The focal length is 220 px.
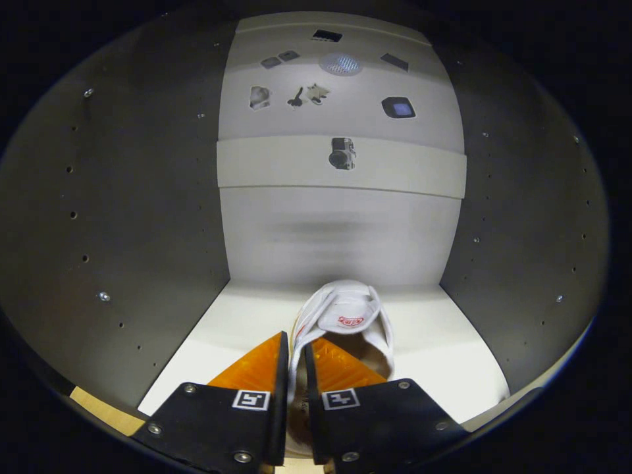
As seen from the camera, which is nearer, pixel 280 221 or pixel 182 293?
pixel 182 293

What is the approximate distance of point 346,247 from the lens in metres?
0.290

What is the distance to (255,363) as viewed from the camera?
3.76 inches

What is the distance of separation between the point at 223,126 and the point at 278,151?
0.305ft

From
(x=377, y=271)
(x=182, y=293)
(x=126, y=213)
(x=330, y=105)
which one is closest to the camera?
(x=126, y=213)

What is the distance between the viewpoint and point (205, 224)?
23.8cm

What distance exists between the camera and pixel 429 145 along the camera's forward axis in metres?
0.241

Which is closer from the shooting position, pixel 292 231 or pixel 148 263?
pixel 148 263

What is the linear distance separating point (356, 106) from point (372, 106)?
0.023 meters

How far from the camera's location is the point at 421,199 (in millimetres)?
264

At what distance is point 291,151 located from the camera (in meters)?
0.251

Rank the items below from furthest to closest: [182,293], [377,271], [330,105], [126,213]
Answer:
1. [377,271]
2. [330,105]
3. [182,293]
4. [126,213]

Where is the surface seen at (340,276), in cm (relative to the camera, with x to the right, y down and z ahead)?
(3.6, 6.6, 30.6)

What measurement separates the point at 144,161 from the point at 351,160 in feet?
0.744

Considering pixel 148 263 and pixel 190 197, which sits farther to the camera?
pixel 190 197

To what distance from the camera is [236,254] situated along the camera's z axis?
0.300 metres

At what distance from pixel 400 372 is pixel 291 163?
0.968ft

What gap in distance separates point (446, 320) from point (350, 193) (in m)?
0.228

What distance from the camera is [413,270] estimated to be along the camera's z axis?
0.300 metres

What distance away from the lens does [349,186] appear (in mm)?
264

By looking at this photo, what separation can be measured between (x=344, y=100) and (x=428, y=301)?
1.100ft

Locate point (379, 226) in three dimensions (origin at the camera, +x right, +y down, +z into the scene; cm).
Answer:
(8.5, -1.7, 27.9)

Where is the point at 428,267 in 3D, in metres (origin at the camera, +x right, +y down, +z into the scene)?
(0.174, 0.051, 0.297)
